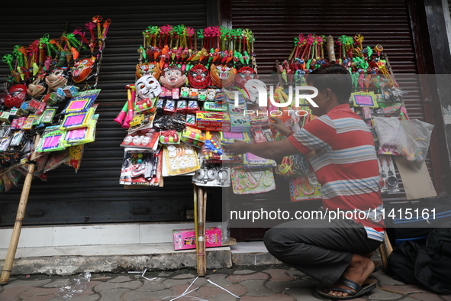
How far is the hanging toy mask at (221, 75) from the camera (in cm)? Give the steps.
Edges: (209, 72), (237, 72)
True size: about 29.5 cm
Size in pixels = 237 - 209 = 28 px
Focal length: about 310 px
Distance from the camera = focal length * true size / size in pixels = 310 * 29.5 / 28 = 326.6 cm
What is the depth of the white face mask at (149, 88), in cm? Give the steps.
Edges: (134, 86), (161, 86)
True size: about 25.8 cm
Size in pixels = 161 - 134 = 27 px
Distance from the camera = focal length * true size / size in pixels = 310 * 25.8 / 27 = 296.2 cm
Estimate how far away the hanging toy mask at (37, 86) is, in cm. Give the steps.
Edges: (28, 94), (44, 83)
True size: about 20.9 cm
Size in pixels = sqrt((44 - 28)^2 + (94 - 83)^2) = 19 px
Distance from the camera = focal length * true size / size in pixels = 310 * 20.9 / 19 = 341.0 cm
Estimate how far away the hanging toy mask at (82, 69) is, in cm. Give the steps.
Edges: (86, 57), (77, 83)
True size: about 28.4 cm
Size in pixels = sqrt((86 - 77)^2 + (83 - 57)^2) = 28 px
Distance from the camera = focal length * true size / size in pixels = 310 * 28.4 / 28 = 314.4 cm
